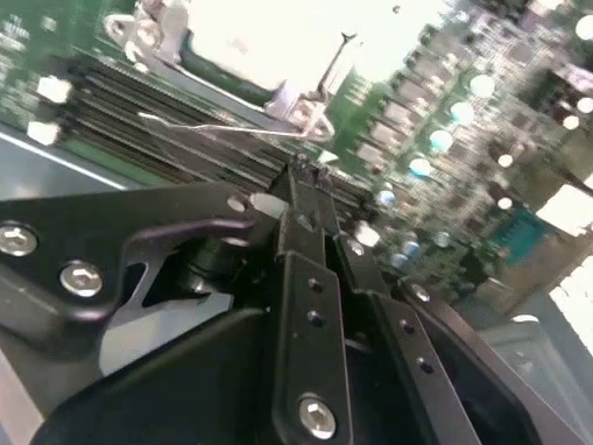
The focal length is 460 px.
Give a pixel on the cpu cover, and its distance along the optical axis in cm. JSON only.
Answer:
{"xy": [308, 104], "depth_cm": 19.3}

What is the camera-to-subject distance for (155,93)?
0.192 metres

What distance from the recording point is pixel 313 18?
0.566ft

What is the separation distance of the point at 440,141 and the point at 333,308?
0.134m

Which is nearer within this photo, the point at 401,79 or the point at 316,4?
the point at 316,4

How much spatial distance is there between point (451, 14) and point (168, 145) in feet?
0.420

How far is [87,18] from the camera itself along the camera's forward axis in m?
0.176

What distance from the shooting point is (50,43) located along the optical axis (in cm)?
18.1

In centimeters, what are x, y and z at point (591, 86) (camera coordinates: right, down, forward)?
(12.0, -5.5, 19.3)

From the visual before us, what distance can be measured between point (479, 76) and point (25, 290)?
0.180 metres

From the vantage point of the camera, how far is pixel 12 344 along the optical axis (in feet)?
0.211

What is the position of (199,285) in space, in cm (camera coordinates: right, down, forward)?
(-2.3, 1.5, 10.7)

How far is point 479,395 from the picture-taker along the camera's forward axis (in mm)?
98

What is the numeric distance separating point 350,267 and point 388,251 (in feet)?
0.423

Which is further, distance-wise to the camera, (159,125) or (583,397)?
(159,125)

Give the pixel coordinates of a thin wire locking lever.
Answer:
[207, 126]

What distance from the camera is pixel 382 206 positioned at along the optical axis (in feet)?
0.723

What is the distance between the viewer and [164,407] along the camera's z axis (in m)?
0.061

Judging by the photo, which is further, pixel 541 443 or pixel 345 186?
pixel 345 186
